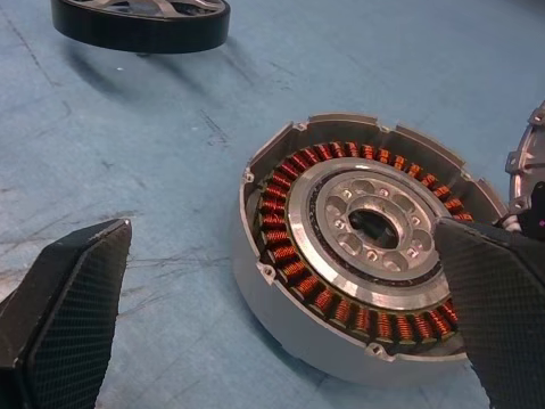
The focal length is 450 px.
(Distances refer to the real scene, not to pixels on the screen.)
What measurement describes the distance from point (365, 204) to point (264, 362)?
0.211 ft

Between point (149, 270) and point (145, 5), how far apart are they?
0.478 ft

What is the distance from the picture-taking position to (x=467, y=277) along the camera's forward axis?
0.308 feet

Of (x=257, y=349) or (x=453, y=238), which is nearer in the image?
(x=453, y=238)

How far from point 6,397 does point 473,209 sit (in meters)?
0.17

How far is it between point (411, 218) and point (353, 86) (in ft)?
0.40

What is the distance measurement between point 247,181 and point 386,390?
0.08 meters

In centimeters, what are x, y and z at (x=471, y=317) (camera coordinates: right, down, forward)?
(3.9, 2.2, 9.2)

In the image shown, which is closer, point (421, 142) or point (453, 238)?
point (453, 238)

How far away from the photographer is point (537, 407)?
2.88 inches

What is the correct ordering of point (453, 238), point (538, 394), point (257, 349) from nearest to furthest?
1. point (538, 394)
2. point (453, 238)
3. point (257, 349)

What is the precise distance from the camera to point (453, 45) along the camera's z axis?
1.048ft

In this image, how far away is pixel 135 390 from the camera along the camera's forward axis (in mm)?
132

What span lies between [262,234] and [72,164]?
86mm

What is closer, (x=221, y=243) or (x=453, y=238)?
(x=453, y=238)

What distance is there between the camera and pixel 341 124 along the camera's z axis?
18.4cm

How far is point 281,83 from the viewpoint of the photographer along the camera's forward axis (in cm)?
24.8

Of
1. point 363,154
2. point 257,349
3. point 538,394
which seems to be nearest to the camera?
point 538,394

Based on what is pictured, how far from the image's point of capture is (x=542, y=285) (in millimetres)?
73

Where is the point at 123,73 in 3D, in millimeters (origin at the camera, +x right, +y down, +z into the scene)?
(-74, -65, 214)

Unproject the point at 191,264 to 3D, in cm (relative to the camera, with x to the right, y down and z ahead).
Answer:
(-2.9, 2.2, 16.1)

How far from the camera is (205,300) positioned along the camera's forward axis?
0.15 metres

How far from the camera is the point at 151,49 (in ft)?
0.66
